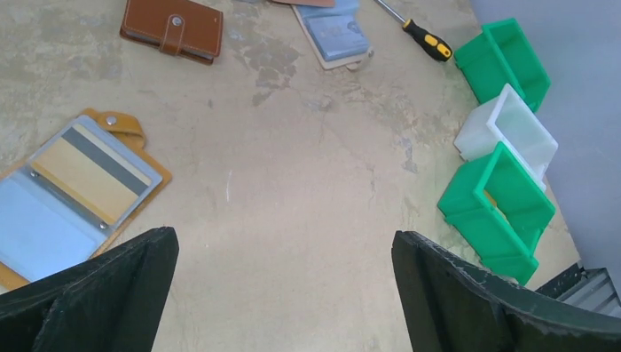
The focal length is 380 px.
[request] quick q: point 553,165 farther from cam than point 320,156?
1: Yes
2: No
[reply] 1
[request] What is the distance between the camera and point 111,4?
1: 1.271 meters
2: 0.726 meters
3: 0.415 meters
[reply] 3
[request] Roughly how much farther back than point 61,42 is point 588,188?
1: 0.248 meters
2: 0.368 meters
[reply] 2
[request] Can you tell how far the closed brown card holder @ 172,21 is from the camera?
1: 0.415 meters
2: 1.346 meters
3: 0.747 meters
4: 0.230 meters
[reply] 1
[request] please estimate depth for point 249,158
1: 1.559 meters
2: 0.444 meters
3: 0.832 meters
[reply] 2
